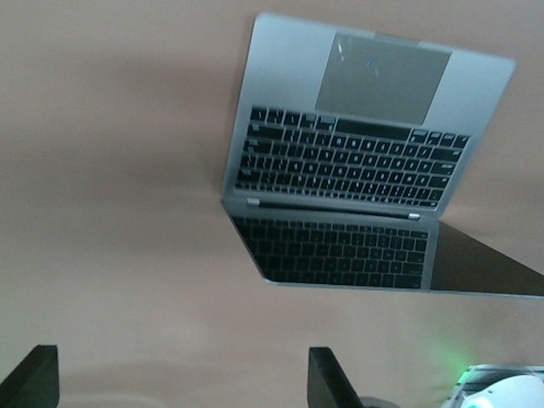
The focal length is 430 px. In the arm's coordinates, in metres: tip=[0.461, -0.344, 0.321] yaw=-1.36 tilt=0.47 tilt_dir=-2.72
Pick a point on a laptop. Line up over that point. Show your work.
Laptop: at (360, 124)
Where the gripper would land: (165, 91)
Error right in the image: about 0.215 m
Error up in the image: about -0.049 m
Image right, in the arm's axes = (cos(yaw), sin(yaw)) = (cos(-1.36), sin(-1.36)) = (0.209, -0.978)
Image up, in the arm's axes = (-sin(yaw), cos(yaw)) = (0.978, 0.209)
Move = error right * image right + error up * image up = 0.215 * (0.209, -0.978) + (-0.049) * (0.978, 0.209) = (-0.003, -0.221) m
Goal = tip + move = (0.461, -0.344) + (-0.003, -0.221) = (0.458, -0.565) m
Length of the move = sqrt((-0.003)^2 + (-0.221)^2) = 0.221 m
Lined up before the move (within 0.02 m)? 0.221 >= 0.02, so no
